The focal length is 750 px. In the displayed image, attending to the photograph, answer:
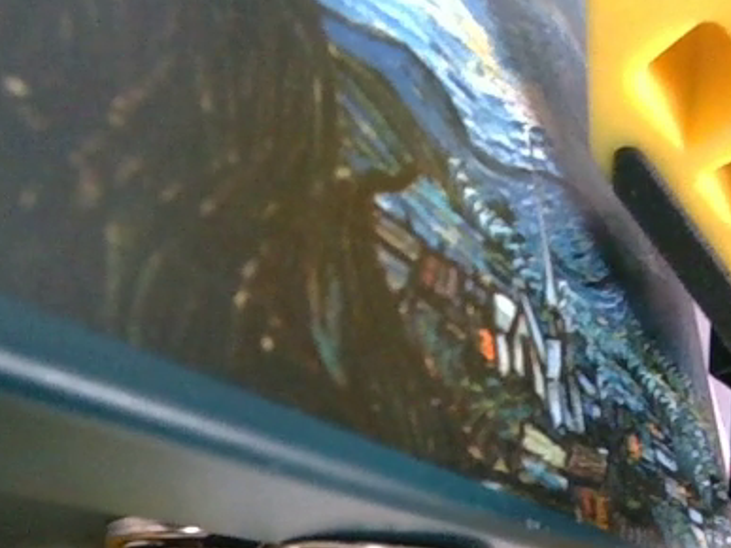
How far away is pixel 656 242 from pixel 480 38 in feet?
0.102

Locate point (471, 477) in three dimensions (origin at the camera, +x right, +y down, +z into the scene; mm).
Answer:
(9, 17, 60)

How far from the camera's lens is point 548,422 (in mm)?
71

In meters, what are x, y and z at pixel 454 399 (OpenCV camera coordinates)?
(0.007, 0.010, 0.061)

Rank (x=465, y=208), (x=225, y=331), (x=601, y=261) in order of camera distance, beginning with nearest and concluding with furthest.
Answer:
(x=225, y=331) → (x=465, y=208) → (x=601, y=261)

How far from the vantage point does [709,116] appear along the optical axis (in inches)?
2.98

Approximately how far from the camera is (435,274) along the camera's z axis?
64mm

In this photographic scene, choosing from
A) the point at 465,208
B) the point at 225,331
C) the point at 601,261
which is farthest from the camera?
the point at 601,261

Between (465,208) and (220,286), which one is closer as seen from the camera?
(220,286)

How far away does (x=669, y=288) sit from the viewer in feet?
0.367

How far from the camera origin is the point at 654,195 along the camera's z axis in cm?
8.2

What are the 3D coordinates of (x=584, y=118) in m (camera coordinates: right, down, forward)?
(0.031, -0.022, 0.106)

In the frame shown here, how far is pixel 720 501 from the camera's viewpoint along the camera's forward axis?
10.3cm

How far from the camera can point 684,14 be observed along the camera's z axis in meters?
0.069

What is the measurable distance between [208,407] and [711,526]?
8.3 cm

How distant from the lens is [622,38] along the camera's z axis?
0.074 metres

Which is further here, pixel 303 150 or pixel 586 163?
pixel 586 163

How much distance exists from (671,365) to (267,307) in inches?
2.93

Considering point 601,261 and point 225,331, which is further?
point 601,261

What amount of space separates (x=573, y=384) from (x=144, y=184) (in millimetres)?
51

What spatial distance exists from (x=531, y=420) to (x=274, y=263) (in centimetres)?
3.2

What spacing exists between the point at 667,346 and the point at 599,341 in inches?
0.95

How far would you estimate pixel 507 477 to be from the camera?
0.208ft
